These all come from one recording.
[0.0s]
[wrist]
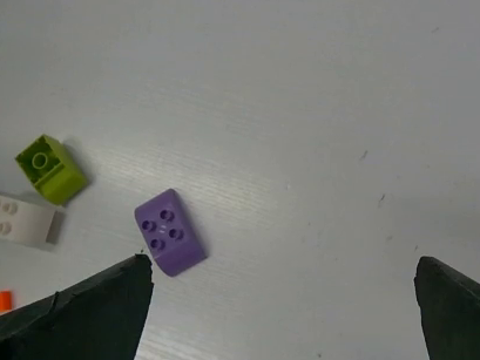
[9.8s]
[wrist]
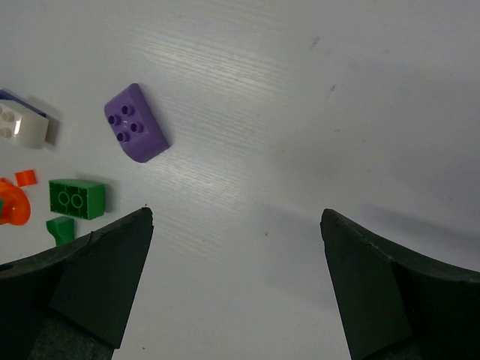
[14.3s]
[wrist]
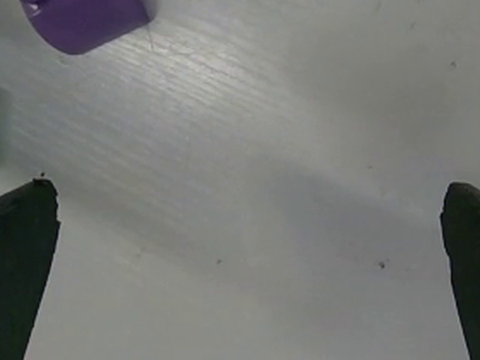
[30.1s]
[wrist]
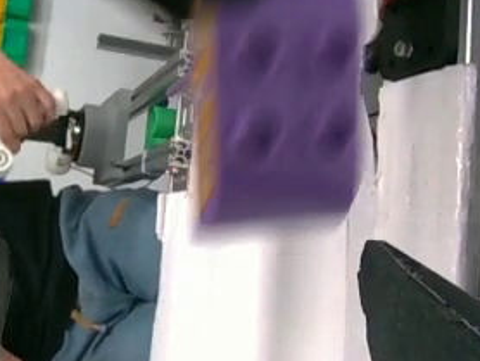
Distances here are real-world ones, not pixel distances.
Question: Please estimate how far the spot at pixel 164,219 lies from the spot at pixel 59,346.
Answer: 13.9 in.

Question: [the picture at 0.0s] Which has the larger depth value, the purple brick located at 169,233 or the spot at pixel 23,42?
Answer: The spot at pixel 23,42.

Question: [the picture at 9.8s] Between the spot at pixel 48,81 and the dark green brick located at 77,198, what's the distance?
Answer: 4.7 in.

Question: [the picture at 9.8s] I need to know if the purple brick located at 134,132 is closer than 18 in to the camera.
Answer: Yes.

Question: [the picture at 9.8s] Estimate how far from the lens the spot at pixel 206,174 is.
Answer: 9.9 in.

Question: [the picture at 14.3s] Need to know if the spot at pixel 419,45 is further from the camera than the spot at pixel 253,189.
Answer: No.

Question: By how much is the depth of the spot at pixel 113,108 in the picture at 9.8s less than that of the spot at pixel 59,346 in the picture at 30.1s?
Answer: 34.9 in.

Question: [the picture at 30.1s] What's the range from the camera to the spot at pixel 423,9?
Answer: 17.7 in.

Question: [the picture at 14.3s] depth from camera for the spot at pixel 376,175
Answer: 8.5 in.

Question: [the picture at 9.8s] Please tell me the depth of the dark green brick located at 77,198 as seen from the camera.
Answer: 10.9 in.

